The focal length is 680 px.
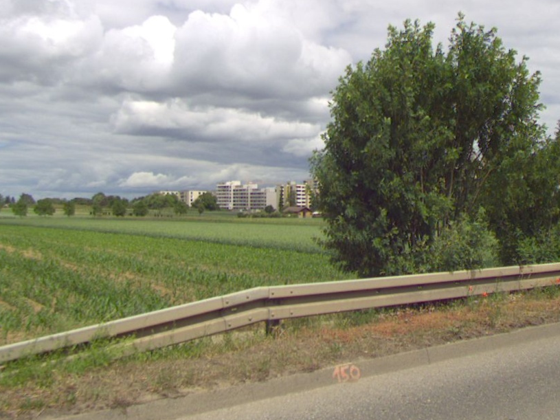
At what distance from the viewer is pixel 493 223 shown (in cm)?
1015

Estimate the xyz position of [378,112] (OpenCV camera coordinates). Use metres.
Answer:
(1.16, -1.09, 7.84)

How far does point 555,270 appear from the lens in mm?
9330

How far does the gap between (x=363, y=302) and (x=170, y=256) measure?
30.6 m

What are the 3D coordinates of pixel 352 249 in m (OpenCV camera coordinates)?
(0.91, 0.46, 8.44)

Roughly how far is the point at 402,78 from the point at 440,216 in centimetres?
195

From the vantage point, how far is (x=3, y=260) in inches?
1231

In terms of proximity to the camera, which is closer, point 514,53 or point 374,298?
point 374,298

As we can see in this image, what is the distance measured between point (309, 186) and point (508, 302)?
2786mm

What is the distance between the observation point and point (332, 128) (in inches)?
322

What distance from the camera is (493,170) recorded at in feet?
28.8

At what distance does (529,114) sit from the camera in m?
8.41

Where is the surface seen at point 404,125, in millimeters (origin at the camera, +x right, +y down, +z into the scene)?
(1479, -960, 7945)

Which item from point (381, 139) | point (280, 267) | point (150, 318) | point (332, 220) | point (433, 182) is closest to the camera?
point (381, 139)

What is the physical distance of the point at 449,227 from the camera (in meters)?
8.16

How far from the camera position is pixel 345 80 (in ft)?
27.6

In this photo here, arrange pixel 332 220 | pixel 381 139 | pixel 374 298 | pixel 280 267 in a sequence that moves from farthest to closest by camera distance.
pixel 280 267 → pixel 332 220 → pixel 381 139 → pixel 374 298

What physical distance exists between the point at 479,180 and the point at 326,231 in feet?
7.71

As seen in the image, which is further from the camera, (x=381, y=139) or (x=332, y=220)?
(x=332, y=220)

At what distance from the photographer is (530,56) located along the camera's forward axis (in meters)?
8.41

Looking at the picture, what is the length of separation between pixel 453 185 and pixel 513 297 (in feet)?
5.15

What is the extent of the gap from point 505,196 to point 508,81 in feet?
7.84

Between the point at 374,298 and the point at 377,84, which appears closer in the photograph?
the point at 374,298
